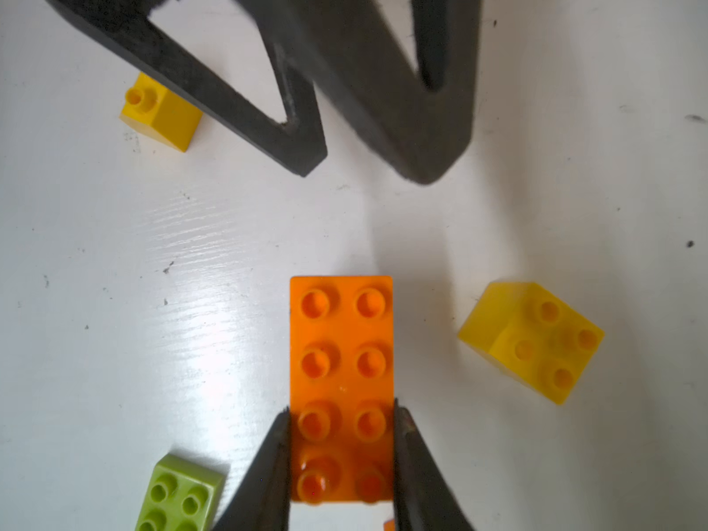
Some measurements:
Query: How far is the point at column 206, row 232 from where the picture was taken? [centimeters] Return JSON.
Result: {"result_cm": 15.3}
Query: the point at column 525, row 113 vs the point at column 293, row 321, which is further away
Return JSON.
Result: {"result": "point at column 525, row 113"}
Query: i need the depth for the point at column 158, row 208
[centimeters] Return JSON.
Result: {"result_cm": 15.3}
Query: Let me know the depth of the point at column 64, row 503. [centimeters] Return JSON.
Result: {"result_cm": 14.2}
